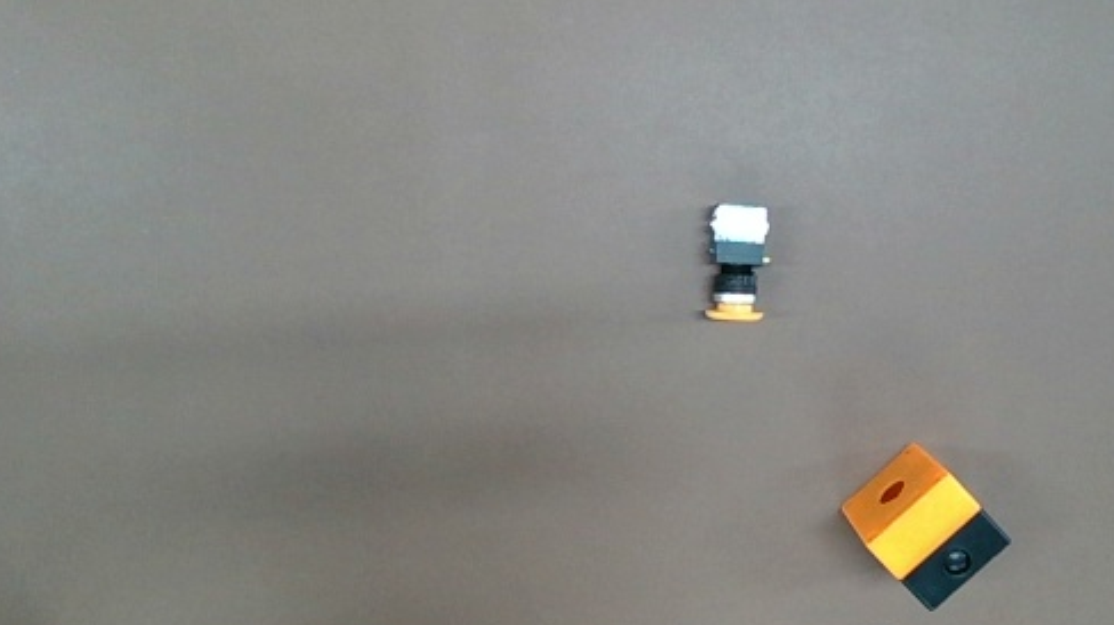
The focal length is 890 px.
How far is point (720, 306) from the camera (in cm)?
58.7
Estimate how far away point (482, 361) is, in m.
0.616
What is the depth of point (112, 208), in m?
0.595
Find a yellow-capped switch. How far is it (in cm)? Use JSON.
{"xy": [916, 518], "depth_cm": 56.2}
